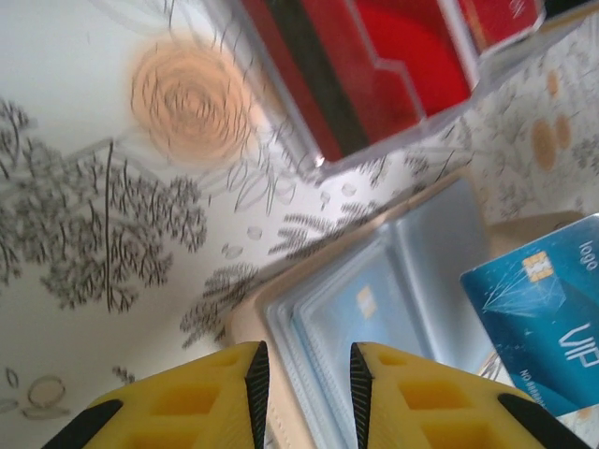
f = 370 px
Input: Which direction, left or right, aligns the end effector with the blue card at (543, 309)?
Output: The blue card at (543, 309)? right.
